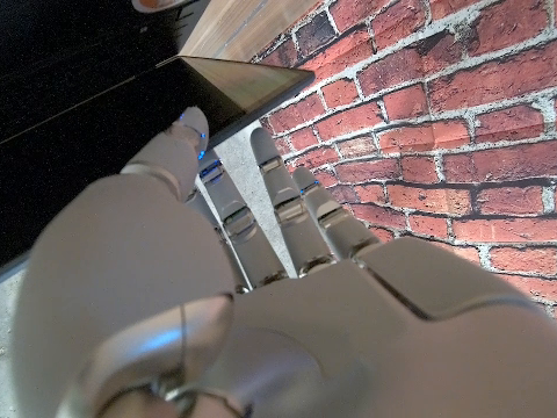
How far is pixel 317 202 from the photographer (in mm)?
138

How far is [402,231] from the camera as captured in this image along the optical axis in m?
0.76

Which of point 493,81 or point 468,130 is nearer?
point 493,81

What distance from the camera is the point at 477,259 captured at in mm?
650

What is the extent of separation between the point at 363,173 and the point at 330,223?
2.212ft

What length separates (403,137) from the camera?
0.63 meters

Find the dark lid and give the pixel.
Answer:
(28, 138)

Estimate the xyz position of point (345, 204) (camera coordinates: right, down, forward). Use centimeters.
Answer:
(20.7, -1.1, 87.7)

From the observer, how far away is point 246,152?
2.973 ft

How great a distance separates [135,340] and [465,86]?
0.62 metres

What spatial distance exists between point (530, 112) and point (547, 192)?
0.449 ft

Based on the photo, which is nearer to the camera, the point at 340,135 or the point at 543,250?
the point at 543,250

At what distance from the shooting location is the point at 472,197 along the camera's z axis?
0.59 m

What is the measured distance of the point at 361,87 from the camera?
2.047ft

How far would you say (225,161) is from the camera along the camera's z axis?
2.821 feet

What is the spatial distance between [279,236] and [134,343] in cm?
97.9

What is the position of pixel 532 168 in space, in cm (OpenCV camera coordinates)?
(42.5, -6.2, 51.3)

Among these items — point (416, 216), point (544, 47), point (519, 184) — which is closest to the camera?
point (544, 47)
